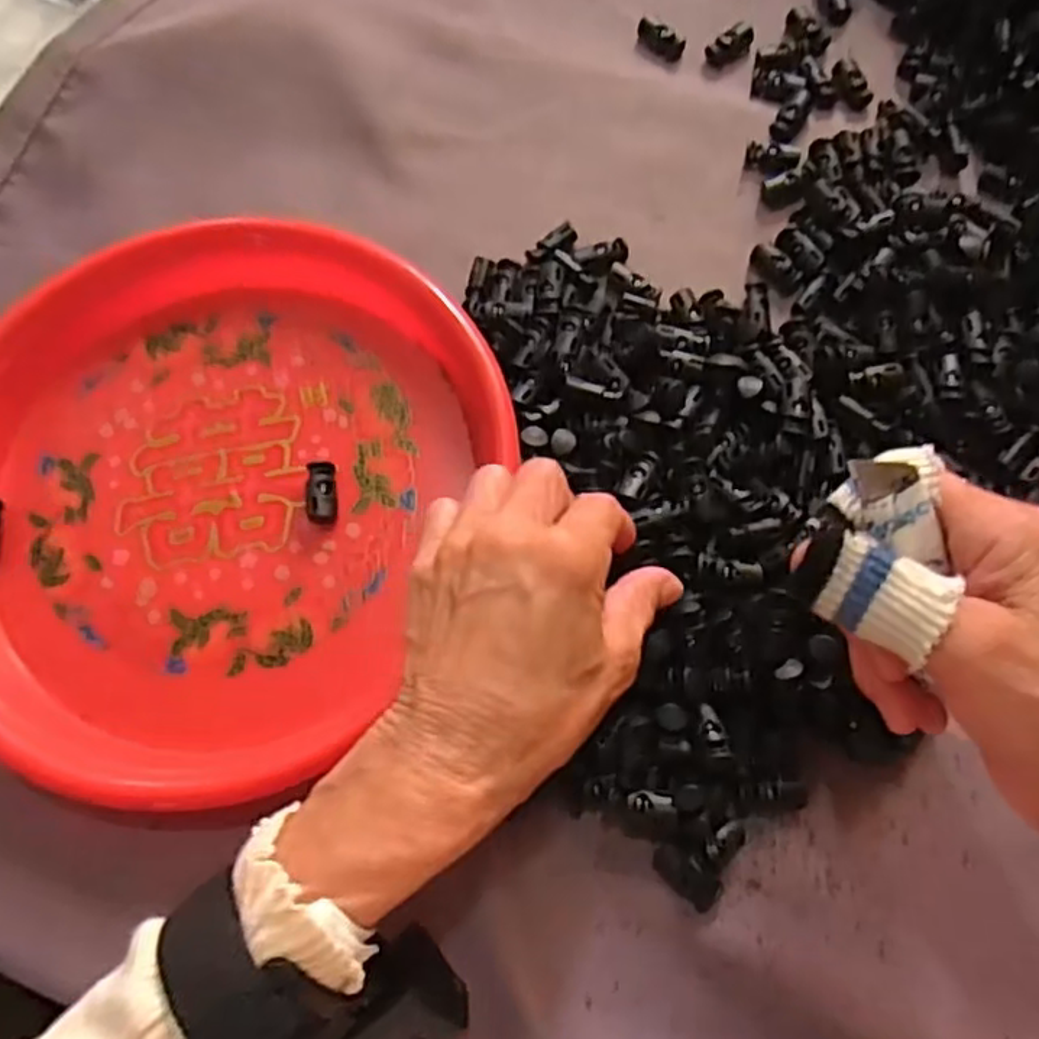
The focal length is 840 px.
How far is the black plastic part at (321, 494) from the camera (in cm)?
37.6
